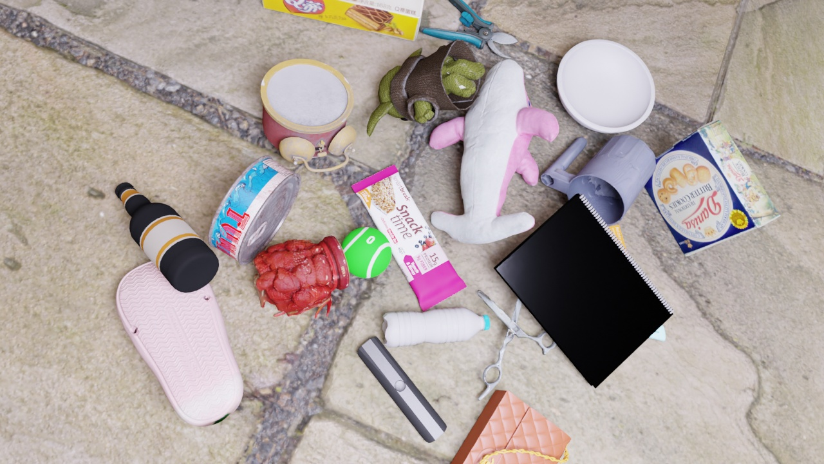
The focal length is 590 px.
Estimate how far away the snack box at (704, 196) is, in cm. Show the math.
Edge pixels: (680, 140), (738, 235)
True size ≈ 15.0 cm
Apparent size = √((738 - 680)² + (235 - 140)²) = 111 px
Depth = focal length · true size / apparent size = 590 · 15.0 / 111 = 79.7 cm
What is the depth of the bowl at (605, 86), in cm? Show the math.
Edge pixels: (556, 86), (654, 86)
True size ≈ 14.5 cm
Apparent size = 654 - 556 = 98 px
Depth = focal length · true size / apparent size = 590 · 14.5 / 98 = 87.3 cm
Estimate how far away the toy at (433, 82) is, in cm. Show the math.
Edge pixels: (367, 135), (484, 66)
True size ≈ 18.0 cm
Apparent size = √((484 - 367)² + (135 - 66)²) = 136 px
Depth = focal length · true size / apparent size = 590 · 18.0 / 136 = 78.1 cm
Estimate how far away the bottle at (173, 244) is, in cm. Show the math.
Edge pixels: (117, 185), (207, 284)
True size ≈ 16.2 cm
Apparent size = √((207 - 117)² + (284 - 185)²) = 134 px
Depth = focal length · true size / apparent size = 590 · 16.2 / 134 = 71.3 cm
